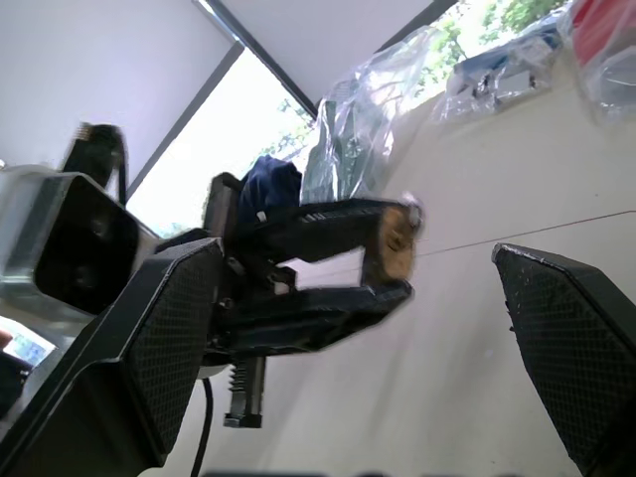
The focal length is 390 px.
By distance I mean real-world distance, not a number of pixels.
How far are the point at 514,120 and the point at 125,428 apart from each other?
0.428m

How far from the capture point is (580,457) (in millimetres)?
68

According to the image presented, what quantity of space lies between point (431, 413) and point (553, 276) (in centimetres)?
18.0

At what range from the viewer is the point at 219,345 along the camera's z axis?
0.149m

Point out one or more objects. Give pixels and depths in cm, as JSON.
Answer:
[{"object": "padlock", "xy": [400, 238], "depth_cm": 13.4}]

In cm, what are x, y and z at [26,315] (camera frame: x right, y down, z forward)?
(-8.8, 2.4, 11.9)

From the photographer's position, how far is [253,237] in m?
0.156

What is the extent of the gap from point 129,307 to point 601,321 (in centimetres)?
7.9

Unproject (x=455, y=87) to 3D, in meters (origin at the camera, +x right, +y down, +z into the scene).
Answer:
(0.165, -0.174, 0.449)

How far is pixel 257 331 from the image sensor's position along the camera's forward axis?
14.2 cm

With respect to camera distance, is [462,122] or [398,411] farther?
[462,122]

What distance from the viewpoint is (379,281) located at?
0.419 feet

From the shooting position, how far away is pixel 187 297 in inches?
3.10

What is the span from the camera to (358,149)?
0.497m

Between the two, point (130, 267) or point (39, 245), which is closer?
point (39, 245)

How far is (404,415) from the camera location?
0.243 meters

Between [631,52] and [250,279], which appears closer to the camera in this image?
[250,279]

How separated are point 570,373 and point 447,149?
416 mm
